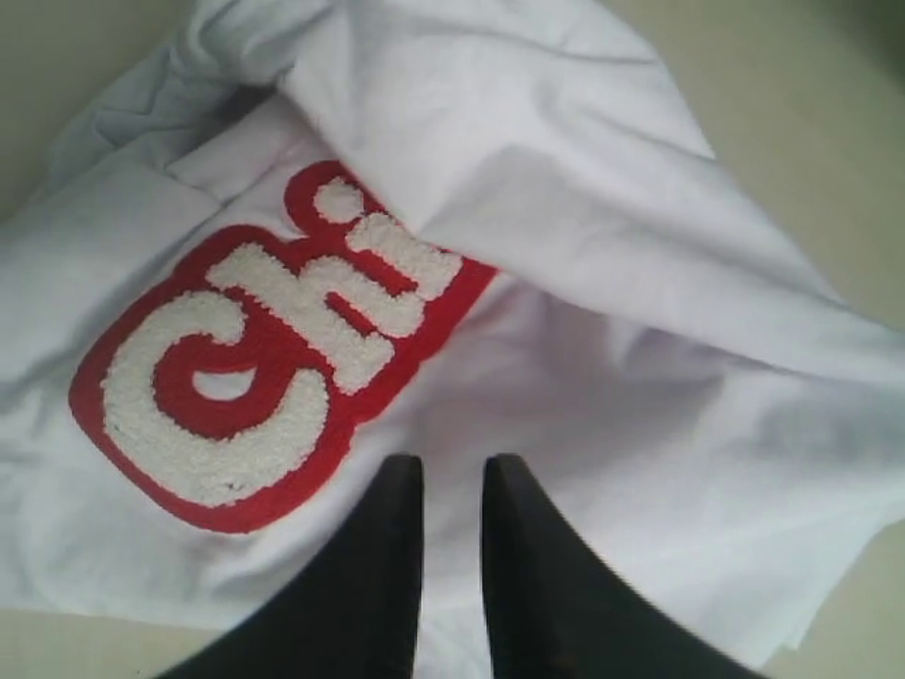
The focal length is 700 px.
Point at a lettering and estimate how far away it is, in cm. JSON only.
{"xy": [262, 361], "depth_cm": 21.9}
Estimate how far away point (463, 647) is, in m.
0.21
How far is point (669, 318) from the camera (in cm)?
22.3
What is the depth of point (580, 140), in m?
0.23
